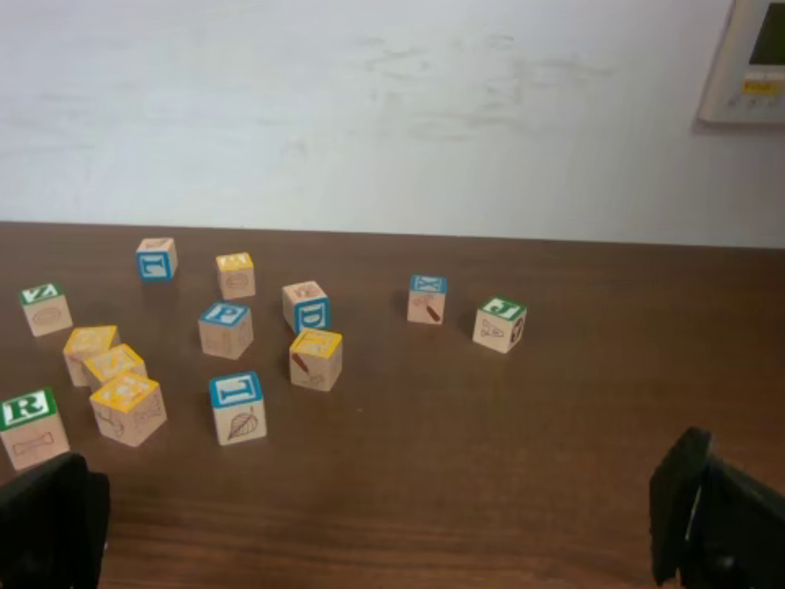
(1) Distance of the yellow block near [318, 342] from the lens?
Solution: 37.6 centimeters
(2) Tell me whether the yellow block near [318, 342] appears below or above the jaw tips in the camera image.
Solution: above
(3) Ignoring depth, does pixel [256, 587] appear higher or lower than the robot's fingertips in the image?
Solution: lower
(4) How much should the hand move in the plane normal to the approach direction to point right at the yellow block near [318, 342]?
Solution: left 2.6 centimeters, then down 11.7 centimeters
